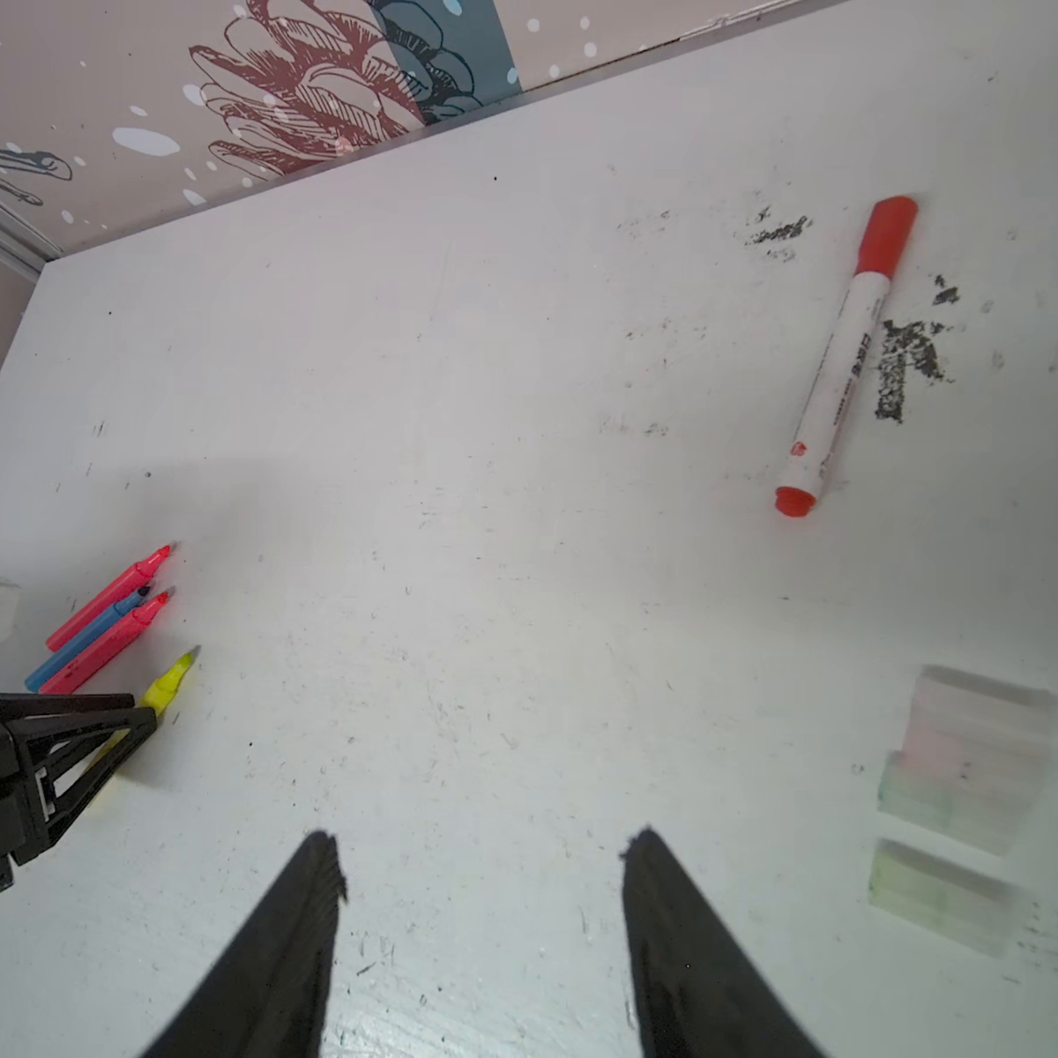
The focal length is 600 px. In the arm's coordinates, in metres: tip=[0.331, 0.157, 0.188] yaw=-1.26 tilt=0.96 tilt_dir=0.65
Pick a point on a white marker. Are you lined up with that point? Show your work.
White marker: pixel (892, 214)
Spot straight below the gripper: (660, 822)
Offset right in the picture ≈ 0.134 m
Offset up in the picture ≈ 0.231 m
Picture right, in the arm's axes = (cos(yaw), sin(yaw)) = (cos(-1.26), sin(-1.26)) = (0.306, -0.952)
Picture up, in the arm's axes = (-sin(yaw), cos(yaw)) = (0.952, 0.306)
Move = offset right × picture right + offset up × picture up = 0.134 × (0.306, -0.952) + 0.231 × (0.952, 0.306) = (0.261, -0.057) m
Goal = tip + move = (0.331, 0.157) + (0.261, -0.057) = (0.592, 0.100) m
Length of the move = √(0.261² + (-0.057)²) = 0.267 m
Lined up (within 0.02 m)? 0.267 ≥ 0.02, so no
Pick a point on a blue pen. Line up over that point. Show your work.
Blue pen: pixel (128, 604)
Spot straight below the gripper: (660, 822)
Offset right in the picture ≈ -0.347 m
Offset up in the picture ≈ 0.126 m
Picture right, in the arm's axes = (cos(yaw), sin(yaw)) = (cos(-1.26), sin(-1.26)) = (0.306, -0.952)
Picture up, in the arm's axes = (-sin(yaw), cos(yaw)) = (0.952, 0.306)
Move = offset right × picture right + offset up × picture up = -0.347 × (0.306, -0.952) + 0.126 × (0.952, 0.306) = (0.014, 0.369) m
Goal = tip + move = (0.331, 0.157) + (0.014, 0.369) = (0.345, 0.526) m
Length of the move = √(0.014² + 0.369²) = 0.369 m
Lined up already (within 0.02 m)? 0.369 ≥ 0.02, so no
